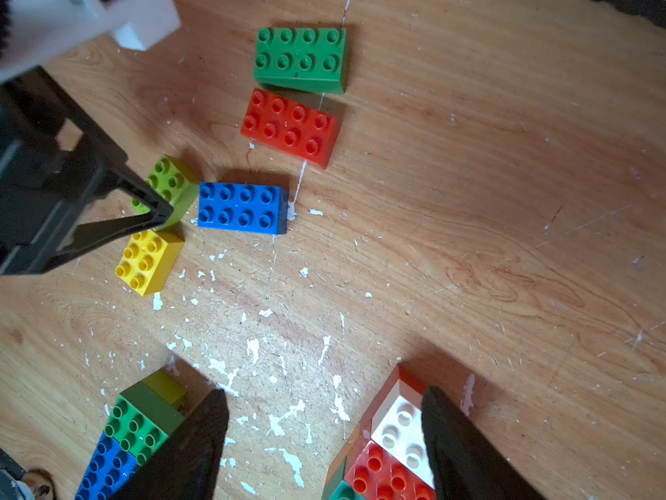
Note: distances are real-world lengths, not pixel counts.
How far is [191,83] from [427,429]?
27.4 cm

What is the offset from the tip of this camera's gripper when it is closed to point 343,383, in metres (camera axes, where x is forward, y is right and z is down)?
(0.118, 0.009, 0.045)

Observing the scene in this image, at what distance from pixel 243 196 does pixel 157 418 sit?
0.548ft

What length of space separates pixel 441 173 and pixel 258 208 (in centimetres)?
13.0

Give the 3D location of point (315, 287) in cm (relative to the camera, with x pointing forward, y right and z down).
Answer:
(21.5, -1.4, 2.6)

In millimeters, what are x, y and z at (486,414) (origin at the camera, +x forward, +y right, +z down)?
(194, 104, 104)

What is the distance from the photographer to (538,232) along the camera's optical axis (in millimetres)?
183

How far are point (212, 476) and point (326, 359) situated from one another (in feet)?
0.445

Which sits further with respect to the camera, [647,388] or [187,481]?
[647,388]

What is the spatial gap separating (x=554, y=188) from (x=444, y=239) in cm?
7.2

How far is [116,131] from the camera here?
0.812 ft

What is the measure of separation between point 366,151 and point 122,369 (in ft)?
0.929

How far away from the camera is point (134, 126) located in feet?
0.799

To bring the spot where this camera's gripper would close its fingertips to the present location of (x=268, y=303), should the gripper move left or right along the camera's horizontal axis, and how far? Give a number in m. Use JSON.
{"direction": "left", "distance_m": 0.051}

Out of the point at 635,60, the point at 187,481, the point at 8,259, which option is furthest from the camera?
the point at 635,60

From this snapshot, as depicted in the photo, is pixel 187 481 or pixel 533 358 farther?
pixel 533 358

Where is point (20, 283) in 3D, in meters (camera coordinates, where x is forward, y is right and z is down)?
(0.280, -0.321, 0.032)

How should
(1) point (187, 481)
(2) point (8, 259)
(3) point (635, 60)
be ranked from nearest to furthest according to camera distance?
1. (1) point (187, 481)
2. (2) point (8, 259)
3. (3) point (635, 60)

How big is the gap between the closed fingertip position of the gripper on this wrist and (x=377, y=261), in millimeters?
121

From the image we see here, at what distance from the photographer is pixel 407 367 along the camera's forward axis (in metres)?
0.204

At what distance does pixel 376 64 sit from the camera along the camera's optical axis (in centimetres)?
19.9

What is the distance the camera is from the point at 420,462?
0.530 feet

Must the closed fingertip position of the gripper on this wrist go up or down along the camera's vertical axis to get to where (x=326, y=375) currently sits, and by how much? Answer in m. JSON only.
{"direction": "down", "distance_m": 0.040}

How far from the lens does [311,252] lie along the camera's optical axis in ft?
0.706

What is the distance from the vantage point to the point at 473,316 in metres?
0.193

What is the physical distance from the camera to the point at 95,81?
250 mm

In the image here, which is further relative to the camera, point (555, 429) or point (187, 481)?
point (555, 429)
